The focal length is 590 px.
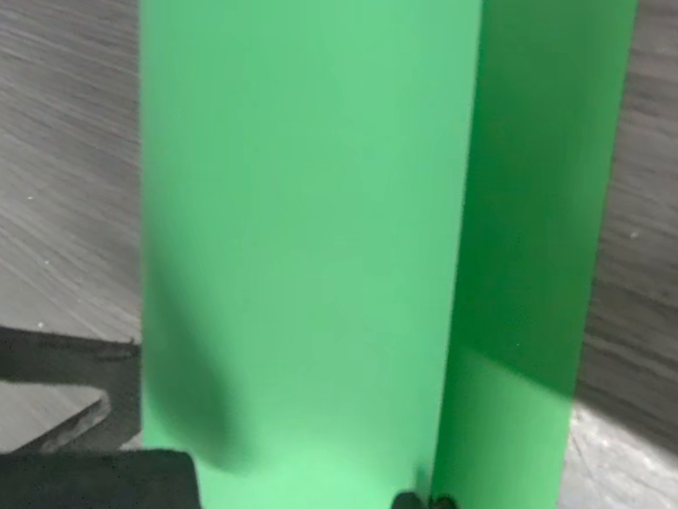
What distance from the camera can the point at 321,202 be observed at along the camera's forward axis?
0.307 ft

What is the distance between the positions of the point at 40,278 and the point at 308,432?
162 mm

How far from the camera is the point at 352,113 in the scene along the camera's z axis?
0.085 meters

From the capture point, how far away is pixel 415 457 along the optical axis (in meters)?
0.090

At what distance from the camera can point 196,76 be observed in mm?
109

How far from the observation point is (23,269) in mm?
240

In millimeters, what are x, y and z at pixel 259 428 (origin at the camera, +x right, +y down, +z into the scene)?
(-13, 29, 116)

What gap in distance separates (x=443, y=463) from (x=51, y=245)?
0.583ft

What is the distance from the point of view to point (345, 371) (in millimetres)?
97

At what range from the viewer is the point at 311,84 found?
90 mm

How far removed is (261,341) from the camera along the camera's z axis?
111mm

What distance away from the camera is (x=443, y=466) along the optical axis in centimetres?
8.9

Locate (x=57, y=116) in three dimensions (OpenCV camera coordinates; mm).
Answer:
(-86, -42, 200)

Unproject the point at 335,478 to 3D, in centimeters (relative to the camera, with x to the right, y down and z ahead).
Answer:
(0.1, 3.5, 10.4)
